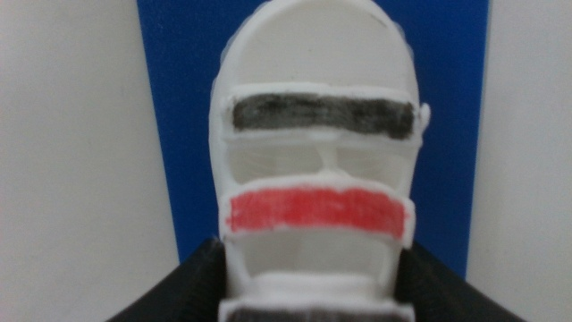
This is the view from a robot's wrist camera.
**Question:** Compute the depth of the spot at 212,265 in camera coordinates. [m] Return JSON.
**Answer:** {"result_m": 0.10}

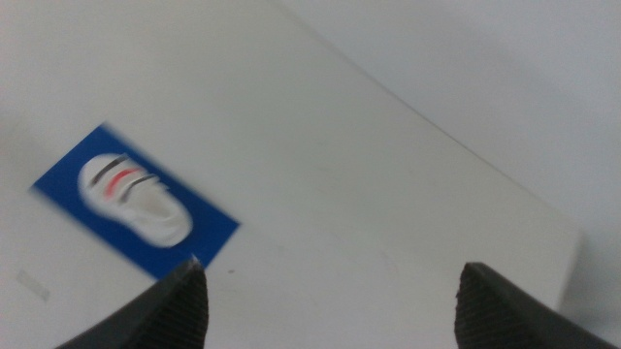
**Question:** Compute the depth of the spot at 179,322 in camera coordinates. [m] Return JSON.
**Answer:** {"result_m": 0.09}

